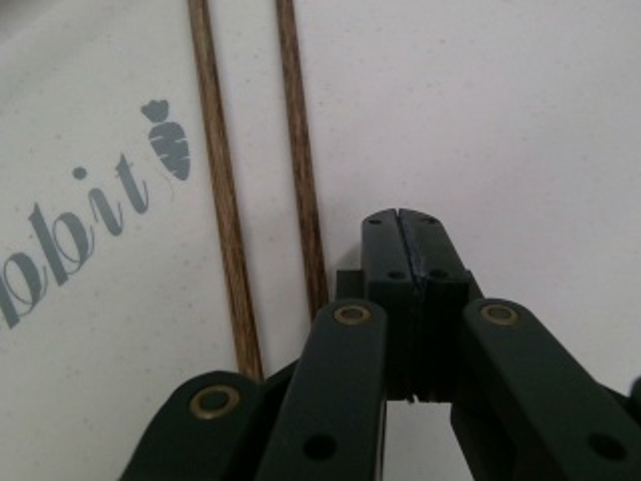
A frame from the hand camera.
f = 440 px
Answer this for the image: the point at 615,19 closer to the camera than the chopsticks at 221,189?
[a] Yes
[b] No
[b] No
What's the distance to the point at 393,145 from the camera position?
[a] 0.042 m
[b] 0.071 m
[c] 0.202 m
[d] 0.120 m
[d] 0.120 m
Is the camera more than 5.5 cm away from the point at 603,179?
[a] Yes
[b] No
[a] Yes
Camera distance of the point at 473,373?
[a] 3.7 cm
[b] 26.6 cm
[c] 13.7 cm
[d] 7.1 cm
[d] 7.1 cm
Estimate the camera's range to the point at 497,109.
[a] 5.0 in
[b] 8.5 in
[a] 5.0 in
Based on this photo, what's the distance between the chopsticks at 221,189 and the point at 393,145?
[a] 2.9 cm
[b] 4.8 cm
[b] 4.8 cm
